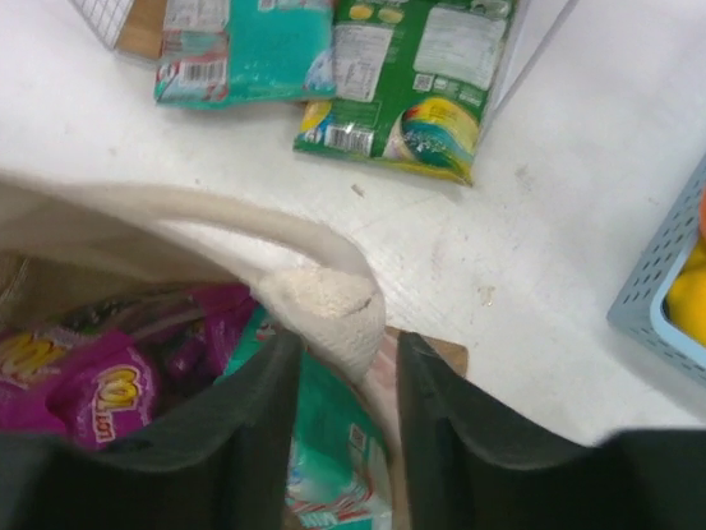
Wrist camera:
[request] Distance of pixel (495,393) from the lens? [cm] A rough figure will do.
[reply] It's roughly 41 cm from the lens.
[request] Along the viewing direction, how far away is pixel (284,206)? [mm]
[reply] That's 427 mm.
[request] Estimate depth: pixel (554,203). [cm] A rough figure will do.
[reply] The camera is 43 cm from pixel (554,203).
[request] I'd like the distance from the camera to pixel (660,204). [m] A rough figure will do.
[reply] It's about 0.43 m away.
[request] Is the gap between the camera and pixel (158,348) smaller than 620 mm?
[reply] yes
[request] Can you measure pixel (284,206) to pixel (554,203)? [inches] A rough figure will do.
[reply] roughly 8 in
